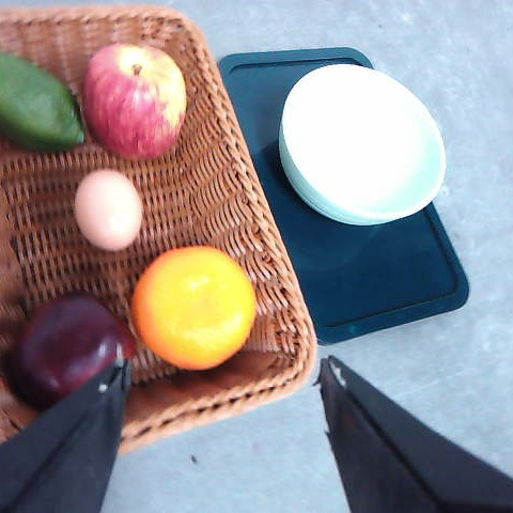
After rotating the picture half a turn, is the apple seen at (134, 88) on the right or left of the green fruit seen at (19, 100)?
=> left
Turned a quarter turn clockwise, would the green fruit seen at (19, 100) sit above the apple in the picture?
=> yes
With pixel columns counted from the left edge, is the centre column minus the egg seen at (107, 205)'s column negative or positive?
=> positive
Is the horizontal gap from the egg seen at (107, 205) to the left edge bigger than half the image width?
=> no
